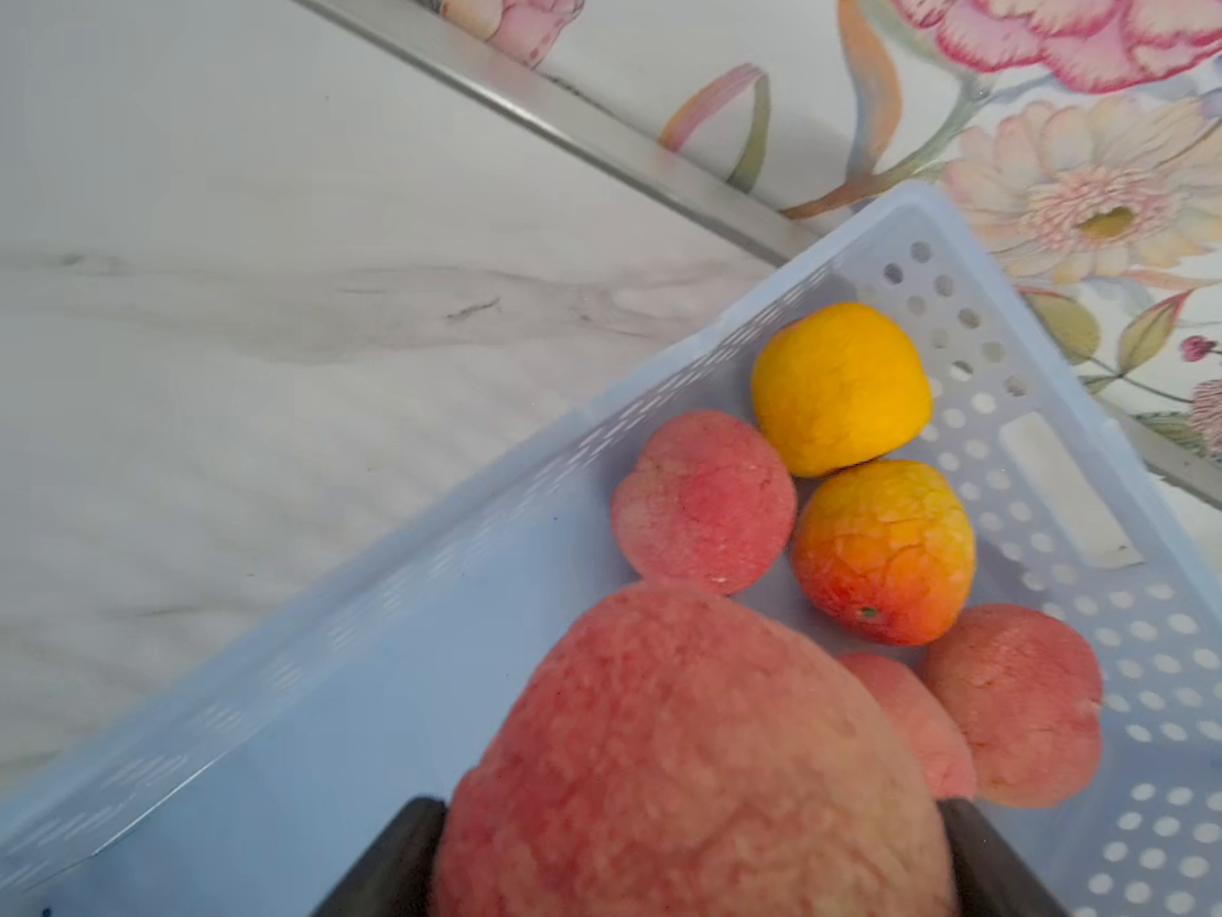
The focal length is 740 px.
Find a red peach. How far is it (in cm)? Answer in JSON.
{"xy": [695, 889], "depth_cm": 6.9}
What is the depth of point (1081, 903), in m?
0.278
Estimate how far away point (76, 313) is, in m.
0.219
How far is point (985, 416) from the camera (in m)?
0.291
